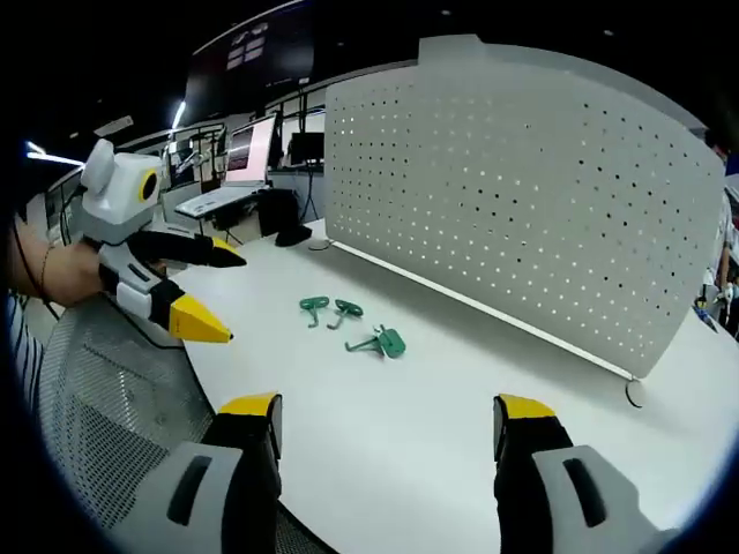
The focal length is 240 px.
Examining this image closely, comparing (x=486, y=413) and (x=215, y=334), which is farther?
(x=486, y=413)

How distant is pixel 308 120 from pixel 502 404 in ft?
18.68

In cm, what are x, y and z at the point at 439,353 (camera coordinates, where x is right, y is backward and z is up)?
(6.9, -29.1, -8.7)

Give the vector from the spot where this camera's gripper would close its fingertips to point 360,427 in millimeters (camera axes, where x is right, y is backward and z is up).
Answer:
(-34, -76, -82)

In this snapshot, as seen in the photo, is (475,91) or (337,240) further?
(337,240)

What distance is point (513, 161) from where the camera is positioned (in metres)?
0.25

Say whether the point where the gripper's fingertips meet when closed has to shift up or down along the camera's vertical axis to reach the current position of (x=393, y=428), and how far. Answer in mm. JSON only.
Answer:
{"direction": "down", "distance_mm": 83}

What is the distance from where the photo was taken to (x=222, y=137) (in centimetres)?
264.5

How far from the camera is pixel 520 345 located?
0.989 ft

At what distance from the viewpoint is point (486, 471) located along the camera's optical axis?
0.523 feet

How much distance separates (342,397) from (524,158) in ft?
1.16

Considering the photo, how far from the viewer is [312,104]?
4.00 metres

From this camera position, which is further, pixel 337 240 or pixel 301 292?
pixel 337 240

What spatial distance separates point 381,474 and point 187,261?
11.10 inches

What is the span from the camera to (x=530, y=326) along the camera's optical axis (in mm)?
323

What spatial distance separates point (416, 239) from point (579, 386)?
0.34 m

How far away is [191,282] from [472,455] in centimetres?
56.0

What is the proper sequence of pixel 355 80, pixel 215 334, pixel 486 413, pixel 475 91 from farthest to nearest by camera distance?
pixel 355 80
pixel 475 91
pixel 486 413
pixel 215 334

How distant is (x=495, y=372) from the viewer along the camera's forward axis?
264 mm

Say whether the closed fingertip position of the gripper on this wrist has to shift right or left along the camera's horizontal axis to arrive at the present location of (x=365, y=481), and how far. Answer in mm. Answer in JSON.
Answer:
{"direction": "left", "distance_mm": 27}

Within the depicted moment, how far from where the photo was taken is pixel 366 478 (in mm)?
159

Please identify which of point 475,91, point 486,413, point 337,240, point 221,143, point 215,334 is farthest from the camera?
point 221,143

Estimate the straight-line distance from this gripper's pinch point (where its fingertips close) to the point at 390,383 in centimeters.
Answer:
13.5

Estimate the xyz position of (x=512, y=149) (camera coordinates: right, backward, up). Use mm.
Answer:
(163, -246, 172)

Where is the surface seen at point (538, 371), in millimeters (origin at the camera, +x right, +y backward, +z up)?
(202, -260, -114)

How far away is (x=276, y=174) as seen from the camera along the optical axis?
2.57 m

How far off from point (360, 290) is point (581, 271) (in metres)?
0.34
